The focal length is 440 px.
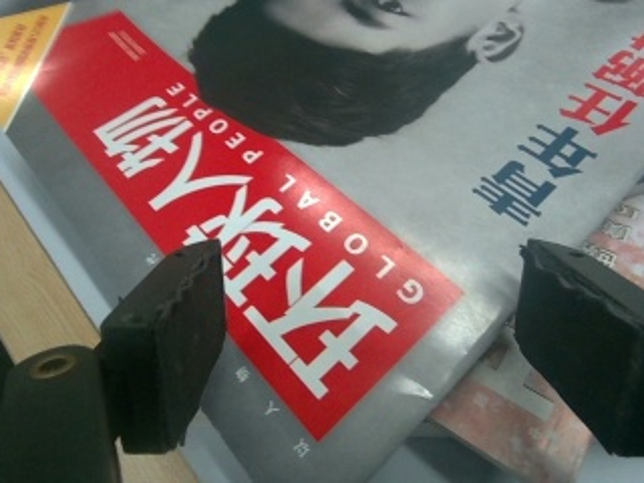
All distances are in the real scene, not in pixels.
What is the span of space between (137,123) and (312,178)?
0.078 metres

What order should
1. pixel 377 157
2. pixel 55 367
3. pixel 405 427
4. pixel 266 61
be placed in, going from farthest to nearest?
pixel 266 61
pixel 377 157
pixel 405 427
pixel 55 367

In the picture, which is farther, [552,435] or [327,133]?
[327,133]

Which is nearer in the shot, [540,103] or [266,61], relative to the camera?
[540,103]

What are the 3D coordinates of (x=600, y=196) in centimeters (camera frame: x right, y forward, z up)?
(6.5, 10.0, 1.1)

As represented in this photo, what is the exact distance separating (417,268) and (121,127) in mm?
123

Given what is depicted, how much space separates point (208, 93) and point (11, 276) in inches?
5.42

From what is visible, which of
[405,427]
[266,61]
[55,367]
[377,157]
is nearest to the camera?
[55,367]

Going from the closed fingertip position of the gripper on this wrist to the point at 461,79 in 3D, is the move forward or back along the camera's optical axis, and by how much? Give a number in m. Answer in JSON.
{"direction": "forward", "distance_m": 0.030}

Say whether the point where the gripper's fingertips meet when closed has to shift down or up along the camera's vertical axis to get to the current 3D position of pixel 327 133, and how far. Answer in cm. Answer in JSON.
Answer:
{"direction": "up", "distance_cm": 4.0}

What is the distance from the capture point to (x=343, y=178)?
12.2 centimetres

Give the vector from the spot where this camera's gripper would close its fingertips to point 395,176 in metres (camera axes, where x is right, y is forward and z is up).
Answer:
(0.008, 0.007, 0.024)

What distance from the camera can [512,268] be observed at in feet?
0.312

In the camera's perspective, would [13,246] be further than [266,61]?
Yes

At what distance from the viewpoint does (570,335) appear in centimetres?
7.4

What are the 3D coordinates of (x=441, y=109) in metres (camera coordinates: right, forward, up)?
(0.037, 0.134, 0.041)

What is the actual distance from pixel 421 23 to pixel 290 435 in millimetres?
152

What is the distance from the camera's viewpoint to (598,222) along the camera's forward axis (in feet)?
0.324

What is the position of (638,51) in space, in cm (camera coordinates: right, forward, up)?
(9.7, 13.0, 5.8)

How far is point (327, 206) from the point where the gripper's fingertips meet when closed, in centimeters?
1.9

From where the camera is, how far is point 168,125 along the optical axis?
156mm

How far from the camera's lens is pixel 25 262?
8.45 inches

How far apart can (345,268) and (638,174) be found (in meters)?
0.087

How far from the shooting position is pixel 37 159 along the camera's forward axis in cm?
15.8

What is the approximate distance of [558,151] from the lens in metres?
0.112

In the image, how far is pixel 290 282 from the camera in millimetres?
102

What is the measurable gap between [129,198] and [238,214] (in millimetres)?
39
